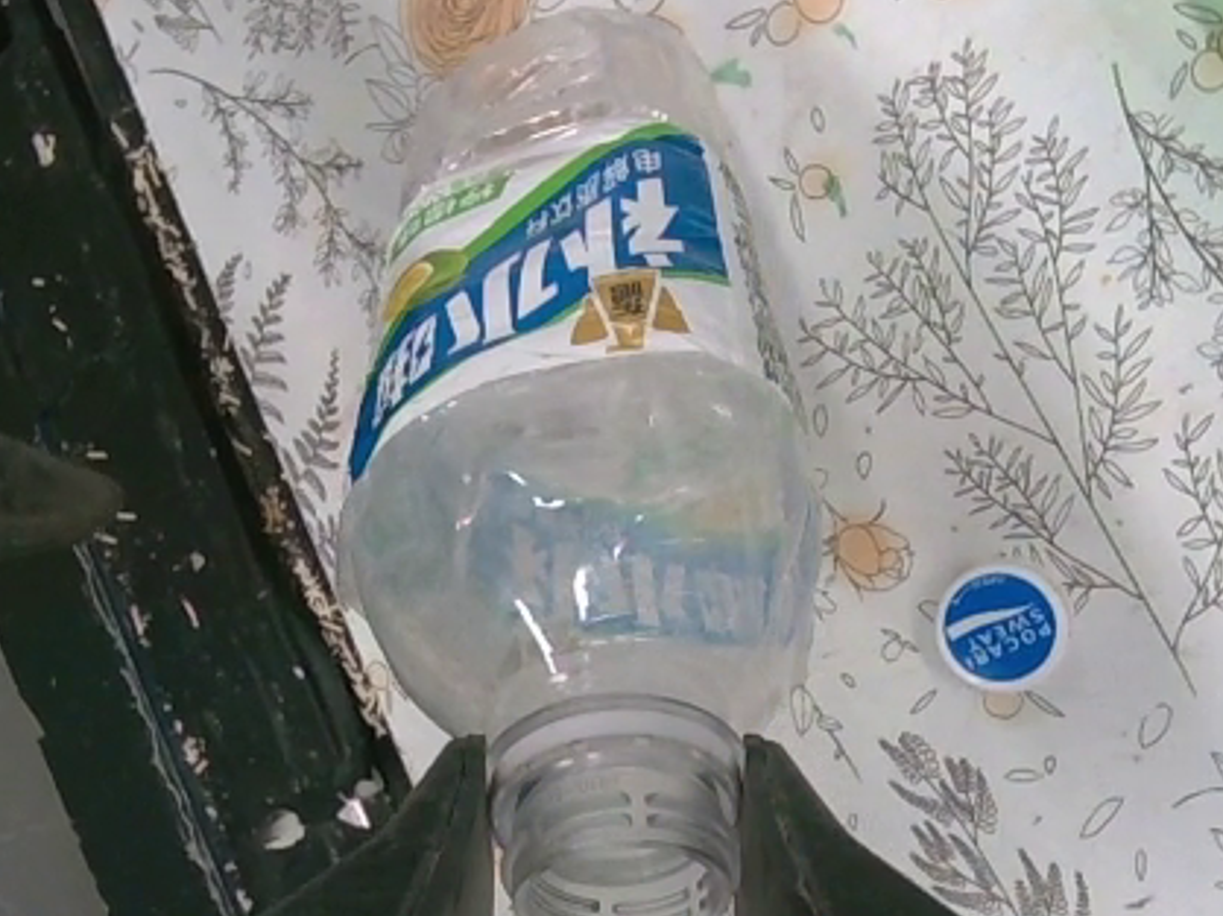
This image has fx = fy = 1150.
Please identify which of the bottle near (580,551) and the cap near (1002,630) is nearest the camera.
Should be the bottle.
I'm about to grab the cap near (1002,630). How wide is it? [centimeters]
I'd estimate 2.8 centimeters.
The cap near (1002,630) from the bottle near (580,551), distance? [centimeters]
About 14.9 centimeters.
